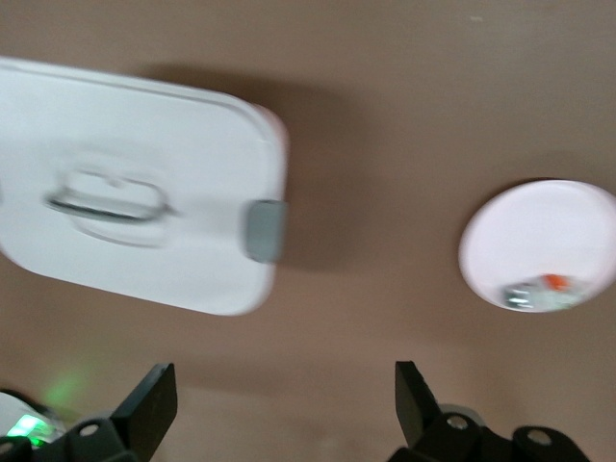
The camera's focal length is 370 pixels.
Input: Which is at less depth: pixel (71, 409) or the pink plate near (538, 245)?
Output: pink plate near (538, 245)
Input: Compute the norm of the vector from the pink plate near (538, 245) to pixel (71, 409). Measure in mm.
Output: 951
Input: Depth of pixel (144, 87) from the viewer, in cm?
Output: 32.4
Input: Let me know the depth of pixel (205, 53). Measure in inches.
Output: 17.7
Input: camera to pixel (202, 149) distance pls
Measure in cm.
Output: 33.6
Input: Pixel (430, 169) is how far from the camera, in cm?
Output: 46.3
